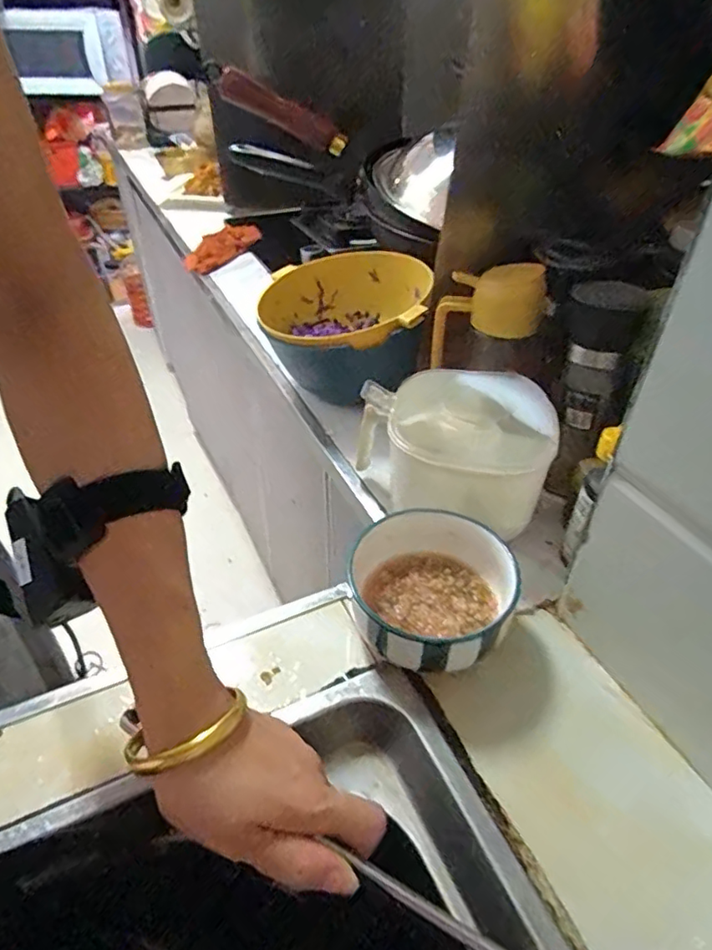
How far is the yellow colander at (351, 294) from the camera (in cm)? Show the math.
Edges: (257, 302), (429, 302)
Real size ≈ 19.8 cm
Size in the image = 429 − 257 = 172 px
Focal length ≈ 580 px
Depth = focal length × real size ÷ size in the image = 580 × 19.8 ÷ 172 = 66.8 cm
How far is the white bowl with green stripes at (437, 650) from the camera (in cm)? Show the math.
Edges: (348, 582), (521, 582)
Real size ≈ 12.7 cm
Size in the image = 521 − 348 = 173 px
Depth = focal length × real size ÷ size in the image = 580 × 12.7 ÷ 173 = 42.6 cm
